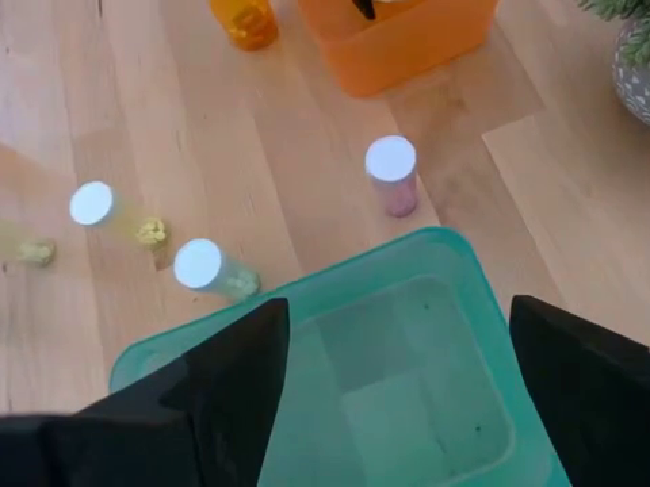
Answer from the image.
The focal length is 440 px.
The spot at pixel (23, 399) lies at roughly 11.9 inches from the camera.
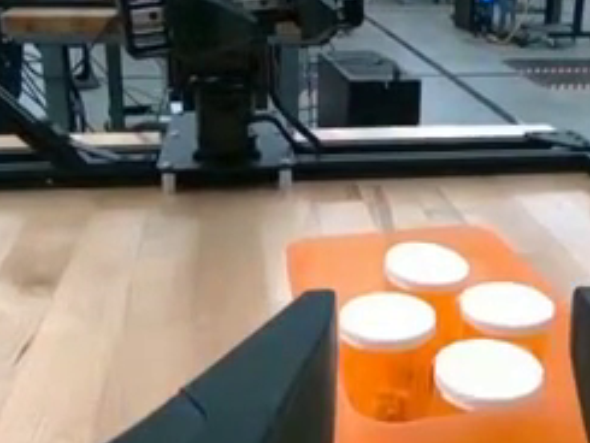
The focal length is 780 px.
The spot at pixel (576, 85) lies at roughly 162.1 inches from the camera.
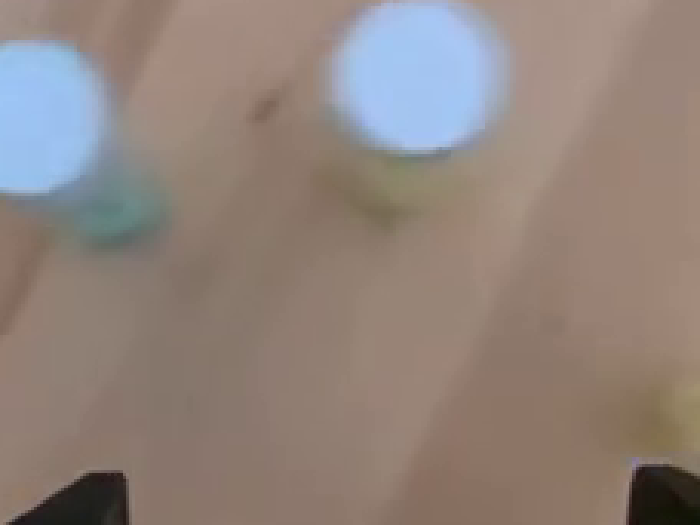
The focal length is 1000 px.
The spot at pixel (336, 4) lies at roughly 9.1 inches from the camera.
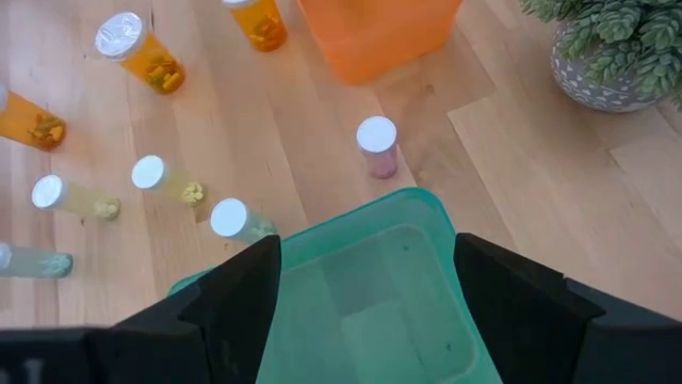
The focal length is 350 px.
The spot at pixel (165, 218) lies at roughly 12.2 inches from the camera.
